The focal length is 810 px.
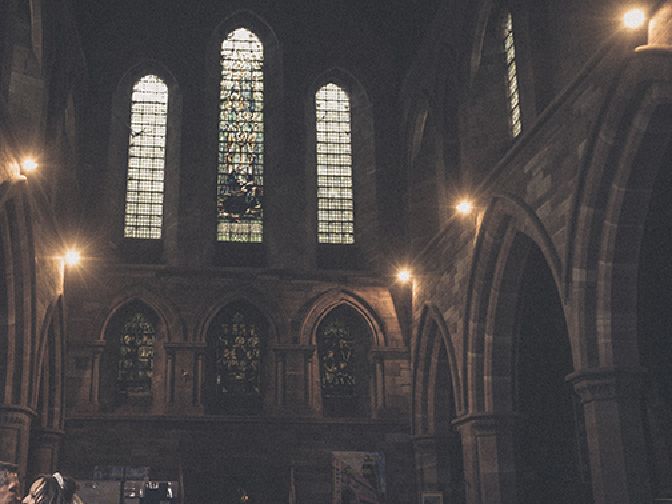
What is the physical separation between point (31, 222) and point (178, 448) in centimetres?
621

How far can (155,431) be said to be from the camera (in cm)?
1642

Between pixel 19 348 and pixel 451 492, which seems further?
pixel 451 492

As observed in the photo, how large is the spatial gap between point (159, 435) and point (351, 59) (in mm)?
10200

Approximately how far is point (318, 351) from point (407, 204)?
388cm

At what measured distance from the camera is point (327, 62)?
794 inches

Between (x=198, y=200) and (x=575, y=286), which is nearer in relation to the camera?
(x=575, y=286)

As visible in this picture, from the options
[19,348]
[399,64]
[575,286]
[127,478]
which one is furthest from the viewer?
[399,64]

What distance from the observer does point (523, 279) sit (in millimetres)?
13334

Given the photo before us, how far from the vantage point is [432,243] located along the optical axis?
16.4m

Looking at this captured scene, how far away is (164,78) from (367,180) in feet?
18.2

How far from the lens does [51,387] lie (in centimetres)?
1548

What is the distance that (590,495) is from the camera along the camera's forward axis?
16.0 metres

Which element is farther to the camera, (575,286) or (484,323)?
(484,323)

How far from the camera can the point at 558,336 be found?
54.7 ft

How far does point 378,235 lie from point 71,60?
306 inches

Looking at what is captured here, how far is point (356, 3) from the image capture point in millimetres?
20621

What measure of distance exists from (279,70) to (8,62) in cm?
941

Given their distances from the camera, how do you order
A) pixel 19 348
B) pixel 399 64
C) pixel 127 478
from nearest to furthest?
pixel 19 348, pixel 127 478, pixel 399 64

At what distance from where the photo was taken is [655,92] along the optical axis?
9254 mm

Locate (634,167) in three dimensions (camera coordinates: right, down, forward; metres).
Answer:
(3.40, -0.98, 9.80)

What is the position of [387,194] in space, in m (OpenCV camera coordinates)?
(1.17, -1.36, 19.27)

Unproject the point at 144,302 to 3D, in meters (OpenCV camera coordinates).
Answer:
(-4.15, 1.08, 17.31)
